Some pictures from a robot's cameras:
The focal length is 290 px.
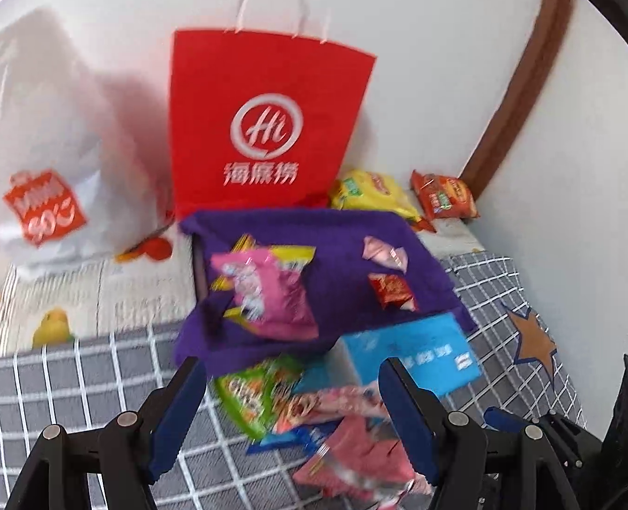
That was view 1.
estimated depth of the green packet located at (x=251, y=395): 22.0 centimeters
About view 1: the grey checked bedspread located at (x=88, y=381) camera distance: 19.3 centimeters
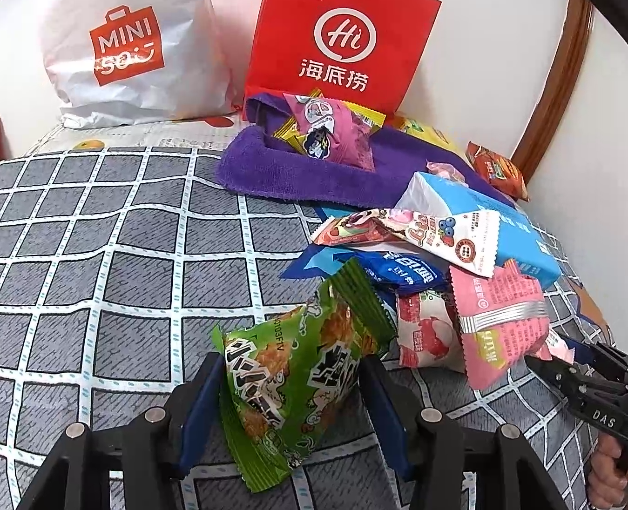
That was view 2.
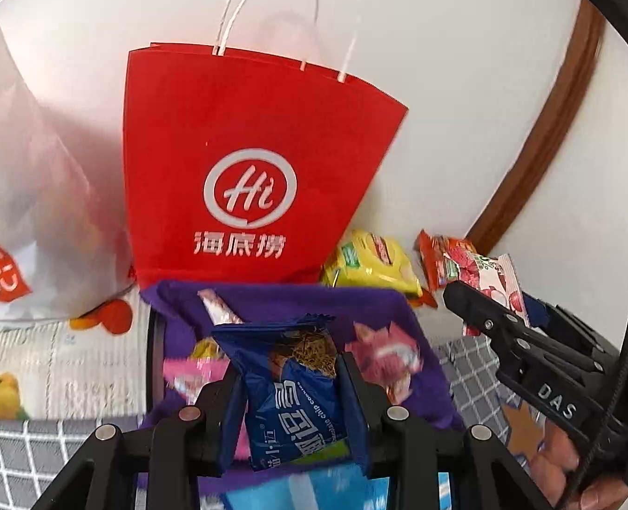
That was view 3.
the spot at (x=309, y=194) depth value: 27.1 centimeters
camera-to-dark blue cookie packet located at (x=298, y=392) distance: 9.6 centimeters
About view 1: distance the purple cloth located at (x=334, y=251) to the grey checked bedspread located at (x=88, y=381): 35.7 centimeters
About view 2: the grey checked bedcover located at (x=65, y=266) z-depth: 12.3 centimeters
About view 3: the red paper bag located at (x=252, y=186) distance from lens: 24.9 centimeters
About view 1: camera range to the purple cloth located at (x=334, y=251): 41.6 centimeters
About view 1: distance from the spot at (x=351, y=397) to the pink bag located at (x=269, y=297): 11.6 centimeters
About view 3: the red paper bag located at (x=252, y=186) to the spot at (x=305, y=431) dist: 20.8 centimeters
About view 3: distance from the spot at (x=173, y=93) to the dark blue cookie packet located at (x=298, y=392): 20.4 centimeters
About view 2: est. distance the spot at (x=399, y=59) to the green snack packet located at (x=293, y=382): 43.1 centimeters
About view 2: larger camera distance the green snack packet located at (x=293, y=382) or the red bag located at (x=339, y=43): the red bag
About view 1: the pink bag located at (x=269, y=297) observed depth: 26.0 centimeters
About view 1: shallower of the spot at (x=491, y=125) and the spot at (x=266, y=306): the spot at (x=266, y=306)
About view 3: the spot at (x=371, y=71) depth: 29.4 centimeters
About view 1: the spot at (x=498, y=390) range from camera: 31.4 centimeters
